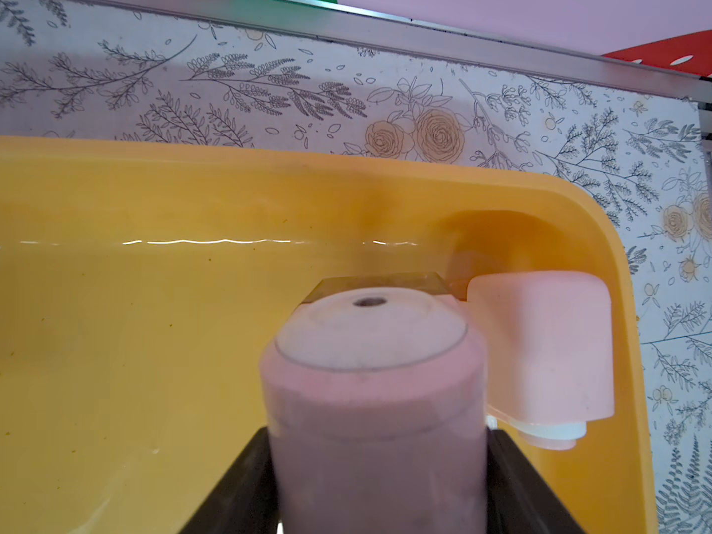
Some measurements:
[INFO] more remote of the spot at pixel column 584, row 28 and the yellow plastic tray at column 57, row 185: The spot at pixel column 584, row 28
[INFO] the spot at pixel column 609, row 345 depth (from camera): 6 in
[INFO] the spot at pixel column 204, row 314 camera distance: 8 in
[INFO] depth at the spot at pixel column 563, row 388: 6 in
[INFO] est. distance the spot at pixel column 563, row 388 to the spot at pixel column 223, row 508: 6 in
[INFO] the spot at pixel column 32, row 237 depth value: 7 in
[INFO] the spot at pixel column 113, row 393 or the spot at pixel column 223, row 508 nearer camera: The spot at pixel column 223, row 508
